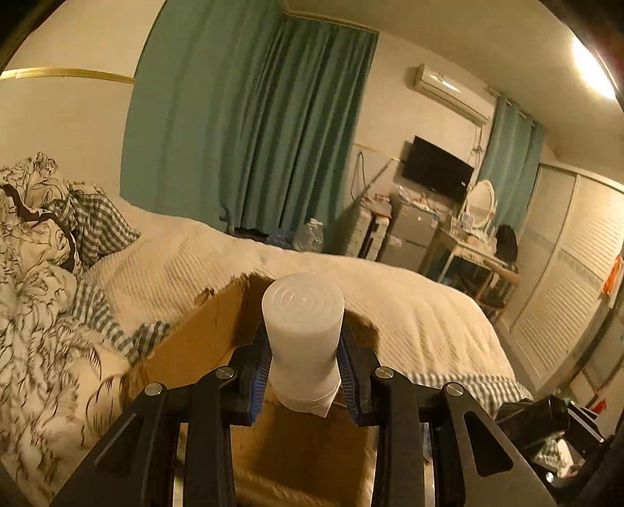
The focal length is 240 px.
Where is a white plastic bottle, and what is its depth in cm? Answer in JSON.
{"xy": [302, 335], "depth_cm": 8.7}
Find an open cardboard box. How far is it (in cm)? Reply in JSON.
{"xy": [203, 343], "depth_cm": 29.7}
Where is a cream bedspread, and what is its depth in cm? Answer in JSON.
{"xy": [410, 312], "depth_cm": 51.9}
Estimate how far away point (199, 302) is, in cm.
30.7
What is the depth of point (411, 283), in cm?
63.0
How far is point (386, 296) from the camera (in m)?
0.538
